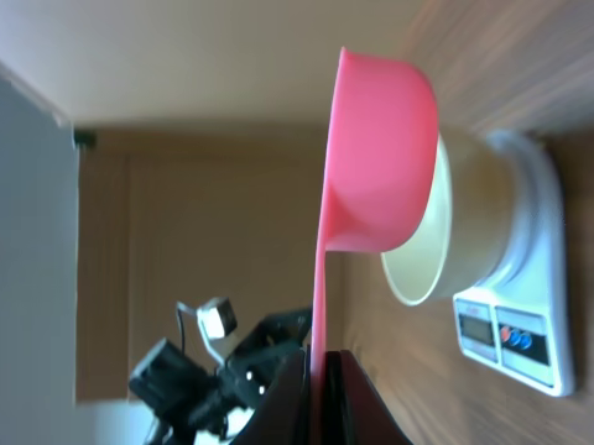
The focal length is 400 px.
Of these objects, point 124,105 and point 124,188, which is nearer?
point 124,105

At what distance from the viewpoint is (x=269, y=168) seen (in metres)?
1.142

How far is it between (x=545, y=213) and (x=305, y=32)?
521mm

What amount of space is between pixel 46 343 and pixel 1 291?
15.59 inches

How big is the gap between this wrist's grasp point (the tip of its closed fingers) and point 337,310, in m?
1.063

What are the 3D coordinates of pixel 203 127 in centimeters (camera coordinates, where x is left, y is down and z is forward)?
(26.3, -26.9, 115.9)

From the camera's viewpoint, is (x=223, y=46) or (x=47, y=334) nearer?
(x=223, y=46)

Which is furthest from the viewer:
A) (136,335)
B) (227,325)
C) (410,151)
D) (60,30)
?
(136,335)

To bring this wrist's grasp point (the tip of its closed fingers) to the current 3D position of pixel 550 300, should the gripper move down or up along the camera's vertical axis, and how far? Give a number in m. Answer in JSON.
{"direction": "down", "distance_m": 0.024}

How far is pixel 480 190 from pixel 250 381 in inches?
12.05

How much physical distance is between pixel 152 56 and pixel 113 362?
814 millimetres

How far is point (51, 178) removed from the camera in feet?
8.149

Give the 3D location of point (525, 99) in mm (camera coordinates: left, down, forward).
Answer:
(-207, -111, 347)

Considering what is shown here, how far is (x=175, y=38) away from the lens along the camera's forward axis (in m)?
0.703

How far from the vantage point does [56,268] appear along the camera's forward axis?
97.11 inches

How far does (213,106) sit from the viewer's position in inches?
39.37

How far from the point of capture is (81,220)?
45.32 inches

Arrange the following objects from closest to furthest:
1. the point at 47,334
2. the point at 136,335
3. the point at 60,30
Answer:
the point at 60,30, the point at 136,335, the point at 47,334

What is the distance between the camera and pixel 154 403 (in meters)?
0.508

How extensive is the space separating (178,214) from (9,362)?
2.036 m

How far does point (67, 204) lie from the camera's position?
2.504 metres

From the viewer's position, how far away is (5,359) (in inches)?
95.51

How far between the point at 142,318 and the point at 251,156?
1.770ft

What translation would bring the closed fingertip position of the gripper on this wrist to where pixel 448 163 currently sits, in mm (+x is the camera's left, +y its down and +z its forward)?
(-103, -77, 187)

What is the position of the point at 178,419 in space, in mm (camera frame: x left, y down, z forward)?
(147, 247, 510)

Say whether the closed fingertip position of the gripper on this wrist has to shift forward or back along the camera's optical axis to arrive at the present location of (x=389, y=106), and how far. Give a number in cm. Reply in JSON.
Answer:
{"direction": "forward", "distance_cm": 2.6}

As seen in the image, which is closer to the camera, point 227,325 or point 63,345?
point 227,325
